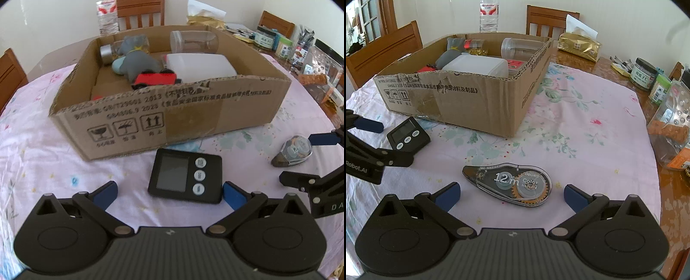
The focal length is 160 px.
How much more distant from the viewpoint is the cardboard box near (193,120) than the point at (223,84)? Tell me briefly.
It's 0.029 meters deeper.
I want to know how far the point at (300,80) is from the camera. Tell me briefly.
0.277 meters, roughly.
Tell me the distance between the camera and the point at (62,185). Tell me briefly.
I'd say 0.145 meters.
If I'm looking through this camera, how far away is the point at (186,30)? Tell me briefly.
Looks like 0.274 meters.
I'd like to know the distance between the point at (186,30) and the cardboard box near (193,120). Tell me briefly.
Somewhere around 0.252 meters.
